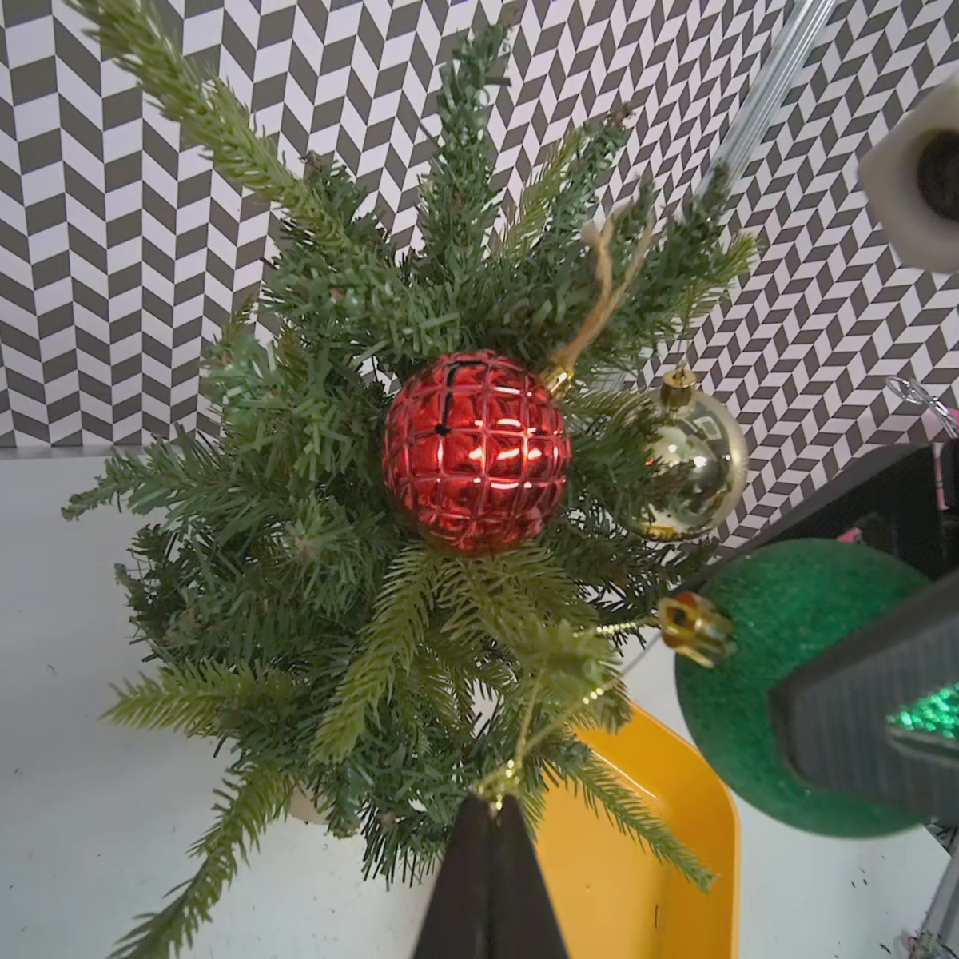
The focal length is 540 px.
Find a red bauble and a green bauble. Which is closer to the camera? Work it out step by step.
Red bauble: pixel (478, 453), depth ~ 14.5 cm
Green bauble: pixel (785, 633), depth ~ 9.9 cm
Comparison: 9.9 < 14.5
Closer: green bauble
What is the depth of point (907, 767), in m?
0.081
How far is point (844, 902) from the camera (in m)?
0.497
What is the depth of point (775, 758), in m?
0.096
